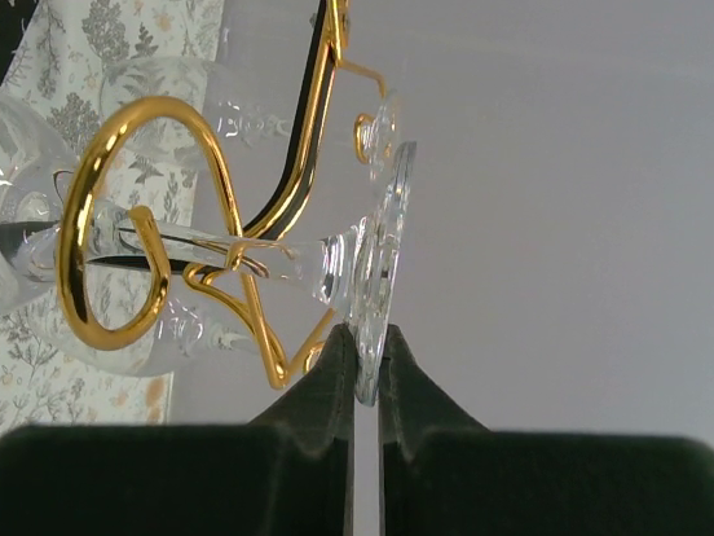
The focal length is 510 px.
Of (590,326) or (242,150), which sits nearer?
(590,326)

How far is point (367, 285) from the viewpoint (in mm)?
123

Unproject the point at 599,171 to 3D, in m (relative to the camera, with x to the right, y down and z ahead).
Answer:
(0.278, -0.110, 0.570)

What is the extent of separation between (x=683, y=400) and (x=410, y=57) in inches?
20.23

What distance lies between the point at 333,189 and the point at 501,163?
207 millimetres

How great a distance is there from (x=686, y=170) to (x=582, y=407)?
296 mm

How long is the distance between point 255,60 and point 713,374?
2.175ft

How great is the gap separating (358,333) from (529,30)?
0.564 meters

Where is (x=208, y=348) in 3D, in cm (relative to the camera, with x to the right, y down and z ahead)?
(-20.3, 11.1, 70.5)

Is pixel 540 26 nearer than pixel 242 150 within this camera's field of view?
Yes

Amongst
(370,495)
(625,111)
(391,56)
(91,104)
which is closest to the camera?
(370,495)

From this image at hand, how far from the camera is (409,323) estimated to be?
0.639 meters

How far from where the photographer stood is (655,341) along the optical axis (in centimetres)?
57.3

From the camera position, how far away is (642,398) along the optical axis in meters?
0.583

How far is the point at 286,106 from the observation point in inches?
25.24

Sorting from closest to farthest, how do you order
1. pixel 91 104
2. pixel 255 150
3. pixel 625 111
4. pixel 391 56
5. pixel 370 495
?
pixel 370 495 → pixel 91 104 → pixel 625 111 → pixel 391 56 → pixel 255 150

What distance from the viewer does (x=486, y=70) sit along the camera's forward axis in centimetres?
58.6

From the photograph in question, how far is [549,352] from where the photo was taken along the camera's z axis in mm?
604

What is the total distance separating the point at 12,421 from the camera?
0.449 meters

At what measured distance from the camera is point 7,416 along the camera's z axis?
0.442 m

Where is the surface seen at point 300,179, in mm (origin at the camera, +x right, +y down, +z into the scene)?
(-23, -37, 213)

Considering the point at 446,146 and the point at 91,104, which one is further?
the point at 446,146

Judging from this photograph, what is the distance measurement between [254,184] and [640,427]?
0.560m
